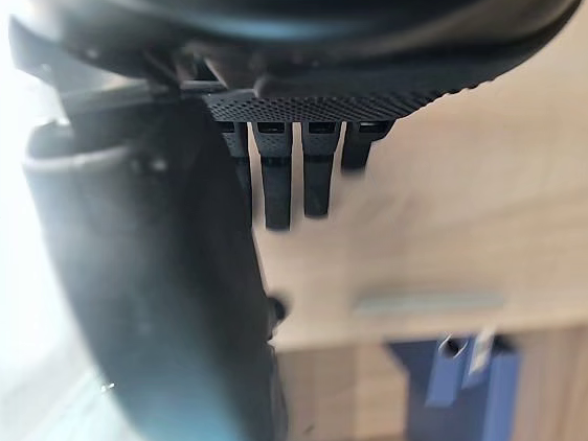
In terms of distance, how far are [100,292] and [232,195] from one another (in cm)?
2.8

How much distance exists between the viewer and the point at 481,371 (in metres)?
0.384

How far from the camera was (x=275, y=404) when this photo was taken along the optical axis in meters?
0.086

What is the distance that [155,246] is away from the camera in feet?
0.169

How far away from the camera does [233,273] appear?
0.213 feet

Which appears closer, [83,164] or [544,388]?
[83,164]

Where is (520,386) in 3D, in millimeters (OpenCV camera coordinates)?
(277, 203, 371)

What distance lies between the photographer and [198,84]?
2.27 inches

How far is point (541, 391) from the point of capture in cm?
34.1

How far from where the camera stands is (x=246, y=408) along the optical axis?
0.232 ft

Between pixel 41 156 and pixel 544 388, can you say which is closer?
pixel 41 156

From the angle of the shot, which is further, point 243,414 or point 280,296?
point 280,296

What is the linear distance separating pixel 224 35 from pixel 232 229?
34mm

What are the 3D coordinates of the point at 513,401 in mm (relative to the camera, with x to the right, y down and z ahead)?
(274, 227, 380)

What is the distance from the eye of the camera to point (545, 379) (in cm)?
33.6

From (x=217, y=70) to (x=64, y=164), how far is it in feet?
0.089

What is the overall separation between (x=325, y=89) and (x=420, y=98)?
2.2 centimetres
